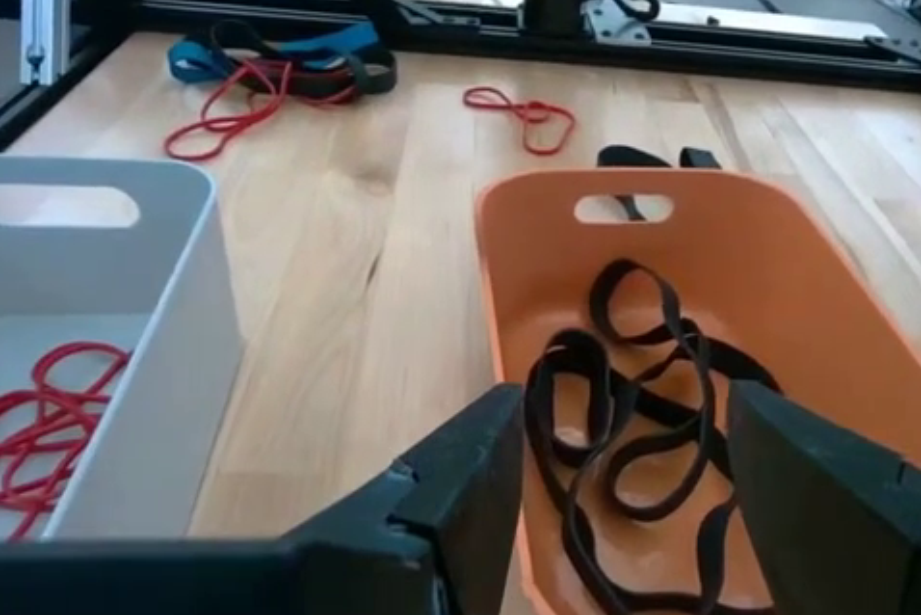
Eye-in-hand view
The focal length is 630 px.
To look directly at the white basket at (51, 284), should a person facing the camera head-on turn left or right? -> right
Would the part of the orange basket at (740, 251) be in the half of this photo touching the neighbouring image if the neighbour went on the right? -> yes
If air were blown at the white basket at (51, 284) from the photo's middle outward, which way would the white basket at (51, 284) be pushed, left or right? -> left
